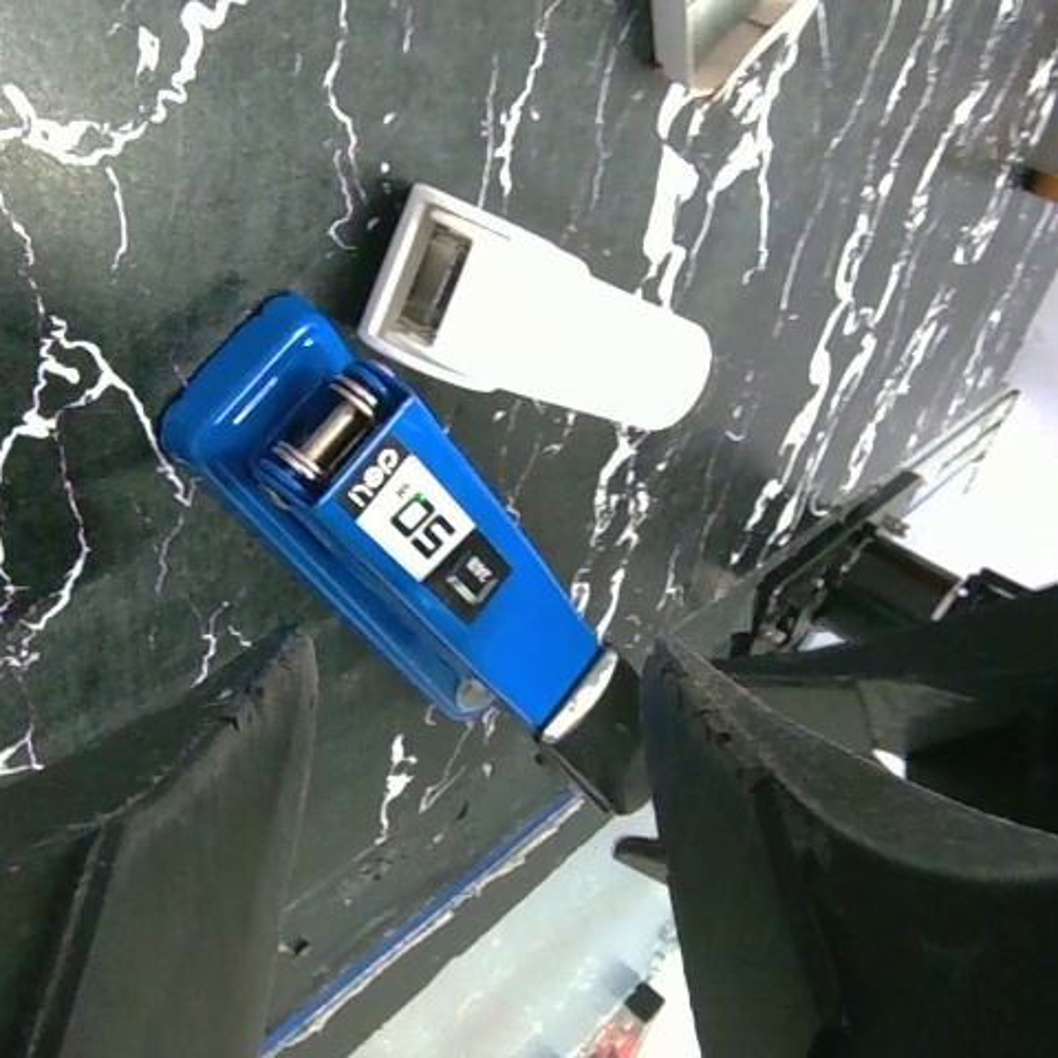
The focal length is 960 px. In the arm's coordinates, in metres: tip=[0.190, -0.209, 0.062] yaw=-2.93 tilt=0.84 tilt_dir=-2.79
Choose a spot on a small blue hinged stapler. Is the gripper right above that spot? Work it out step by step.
Small blue hinged stapler: at (303, 430)
Where the gripper would land: (405, 601)
Gap right in the image ≈ -0.002 m
Gap up in the image ≈ 0.026 m
Image right, in the arm's axes = (cos(yaw), sin(yaw)) = (cos(-2.93), sin(-2.93)) = (-0.978, -0.210)
Image up, in the arm's axes = (-sin(yaw), cos(yaw)) = (0.210, -0.978)
Move = gap right × image right + gap up × image up = -0.002 × (-0.978, -0.210) + 0.026 × (0.210, -0.978) = (0.007, -0.025) m
Goal = tip + move = (0.190, -0.209) + (0.007, -0.025) = (0.197, -0.234) m
Distance to move = √(0.007² + (-0.025)²) = 0.026 m
Lined up (within 0.02 m)? 0.026 ≥ 0.02, so no
